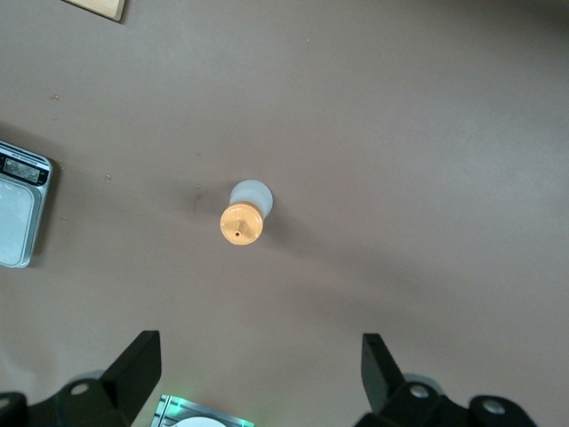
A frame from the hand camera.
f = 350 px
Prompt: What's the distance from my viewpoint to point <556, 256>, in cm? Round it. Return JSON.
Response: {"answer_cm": 60}

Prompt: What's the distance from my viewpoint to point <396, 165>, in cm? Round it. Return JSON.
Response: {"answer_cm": 57}

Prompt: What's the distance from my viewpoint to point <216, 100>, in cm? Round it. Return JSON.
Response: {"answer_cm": 55}

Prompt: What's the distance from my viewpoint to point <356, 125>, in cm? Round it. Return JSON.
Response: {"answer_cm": 55}

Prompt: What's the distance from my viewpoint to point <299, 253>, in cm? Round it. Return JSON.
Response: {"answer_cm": 60}

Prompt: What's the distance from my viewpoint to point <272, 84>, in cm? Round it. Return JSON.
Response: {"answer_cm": 54}

